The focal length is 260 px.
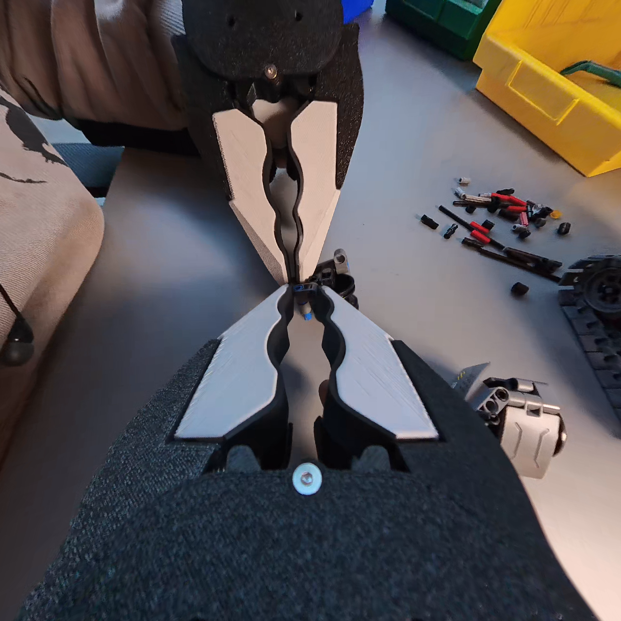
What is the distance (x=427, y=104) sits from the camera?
1.047 feet

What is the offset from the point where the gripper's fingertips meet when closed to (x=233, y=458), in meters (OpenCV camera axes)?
(-0.017, 0.047, -0.095)

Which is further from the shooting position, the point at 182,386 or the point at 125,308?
the point at 125,308

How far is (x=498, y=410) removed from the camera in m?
0.121

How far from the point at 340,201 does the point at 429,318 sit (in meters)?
0.130

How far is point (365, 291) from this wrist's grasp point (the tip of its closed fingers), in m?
0.060

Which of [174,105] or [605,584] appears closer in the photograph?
[605,584]

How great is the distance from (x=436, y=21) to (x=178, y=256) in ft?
1.604

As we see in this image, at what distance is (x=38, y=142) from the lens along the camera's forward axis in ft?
0.557

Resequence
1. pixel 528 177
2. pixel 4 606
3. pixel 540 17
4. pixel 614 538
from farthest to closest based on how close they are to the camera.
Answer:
pixel 540 17 > pixel 528 177 > pixel 614 538 > pixel 4 606

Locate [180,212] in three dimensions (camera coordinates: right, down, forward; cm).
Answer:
(-10.9, -8.3, 22.0)

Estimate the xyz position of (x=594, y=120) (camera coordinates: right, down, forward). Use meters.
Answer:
(0.261, -0.175, 0.240)

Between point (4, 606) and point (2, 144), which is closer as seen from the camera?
point (4, 606)

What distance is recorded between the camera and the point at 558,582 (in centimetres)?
4.3

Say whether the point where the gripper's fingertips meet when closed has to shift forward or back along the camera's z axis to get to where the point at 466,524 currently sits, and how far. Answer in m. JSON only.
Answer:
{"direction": "back", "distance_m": 0.107}

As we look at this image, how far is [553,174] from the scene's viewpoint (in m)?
0.272

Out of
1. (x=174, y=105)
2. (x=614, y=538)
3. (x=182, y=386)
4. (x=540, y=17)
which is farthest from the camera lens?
(x=540, y=17)

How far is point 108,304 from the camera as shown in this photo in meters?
0.179

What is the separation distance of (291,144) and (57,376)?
19.1 centimetres

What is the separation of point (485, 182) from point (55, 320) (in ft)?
1.218

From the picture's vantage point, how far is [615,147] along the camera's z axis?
0.235 meters

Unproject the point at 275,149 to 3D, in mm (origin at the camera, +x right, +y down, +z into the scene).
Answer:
(-23, -105, 170)

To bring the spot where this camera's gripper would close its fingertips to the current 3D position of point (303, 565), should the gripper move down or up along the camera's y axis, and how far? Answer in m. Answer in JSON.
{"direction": "down", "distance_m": 0.055}

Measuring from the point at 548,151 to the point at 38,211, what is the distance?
460 mm

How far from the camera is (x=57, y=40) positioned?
0.189 meters

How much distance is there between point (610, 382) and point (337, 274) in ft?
0.633

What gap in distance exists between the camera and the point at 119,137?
0.818 ft
